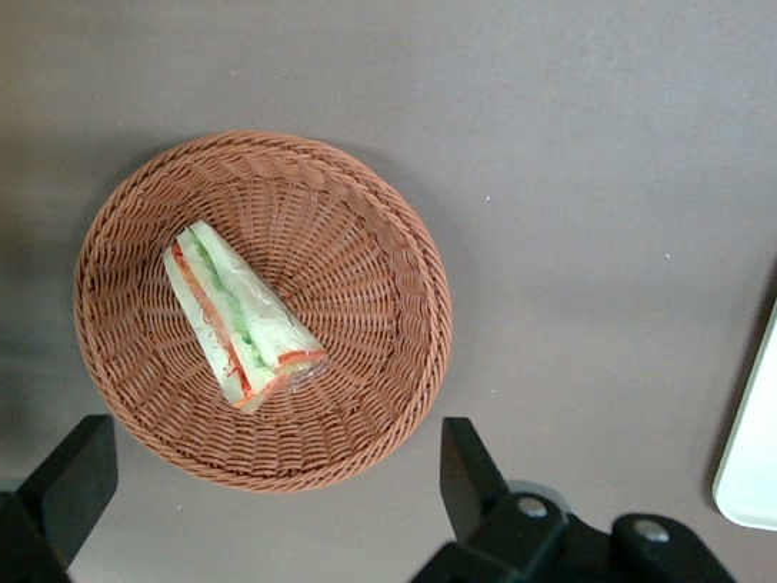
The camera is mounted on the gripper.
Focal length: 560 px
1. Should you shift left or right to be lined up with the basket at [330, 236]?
right
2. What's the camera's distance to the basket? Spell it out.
four hundred forty-one millimetres
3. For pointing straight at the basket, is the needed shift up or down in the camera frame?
up
